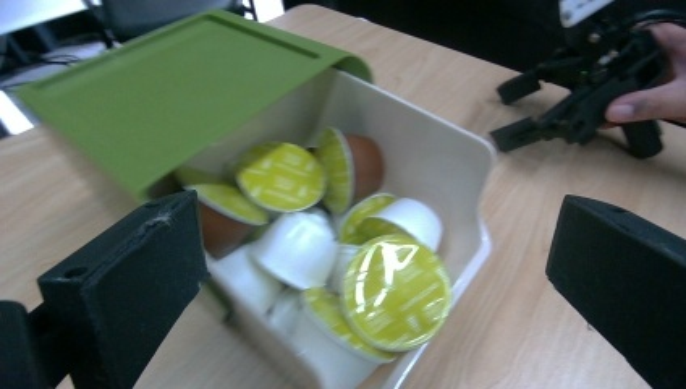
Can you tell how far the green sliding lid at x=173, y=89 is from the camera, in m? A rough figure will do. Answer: The camera is 0.19m from the green sliding lid at x=173, y=89.
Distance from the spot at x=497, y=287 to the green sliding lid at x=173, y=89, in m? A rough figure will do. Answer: Straight line: 0.24m.
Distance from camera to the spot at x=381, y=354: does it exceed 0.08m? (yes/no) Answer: Yes.
